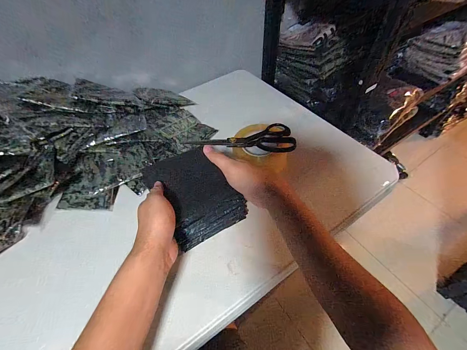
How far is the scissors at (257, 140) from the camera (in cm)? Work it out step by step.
Edges: (184, 142), (296, 142)
Physical span across the line of sight ≈ 24.7 cm
Span in the image = 296 − 184 = 112 px
Focal length ≈ 230 px
Depth = focal length × physical span ÷ span in the image = 230 × 24.7 ÷ 112 = 50.7 cm
